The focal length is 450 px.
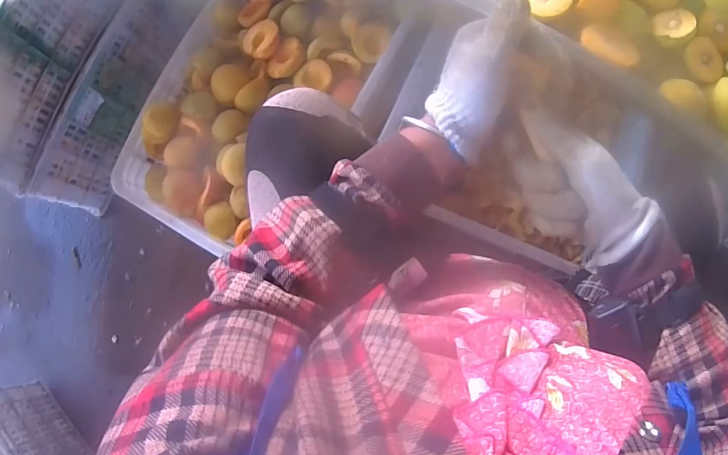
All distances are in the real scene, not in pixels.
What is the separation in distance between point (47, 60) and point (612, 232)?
0.949 m

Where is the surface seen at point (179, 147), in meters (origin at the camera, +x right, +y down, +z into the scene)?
(-0.313, -0.133, 0.697)

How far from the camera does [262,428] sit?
188 millimetres

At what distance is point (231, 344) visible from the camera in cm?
25.1

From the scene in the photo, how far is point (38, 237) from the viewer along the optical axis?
103.6cm

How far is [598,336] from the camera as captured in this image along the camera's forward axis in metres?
0.312

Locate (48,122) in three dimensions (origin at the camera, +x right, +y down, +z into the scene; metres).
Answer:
(-0.667, -0.218, 0.740)

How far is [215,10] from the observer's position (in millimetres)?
703

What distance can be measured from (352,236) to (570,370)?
0.615 ft

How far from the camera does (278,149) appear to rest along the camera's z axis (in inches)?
17.76

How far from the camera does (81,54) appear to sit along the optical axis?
29.22 inches

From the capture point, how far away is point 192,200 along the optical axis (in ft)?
2.307

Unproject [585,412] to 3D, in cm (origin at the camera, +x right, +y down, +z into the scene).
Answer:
(12.5, 10.8, 21.8)

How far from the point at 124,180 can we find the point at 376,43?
0.478 metres

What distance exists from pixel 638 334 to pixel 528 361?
0.109 metres

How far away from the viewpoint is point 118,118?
0.934 m
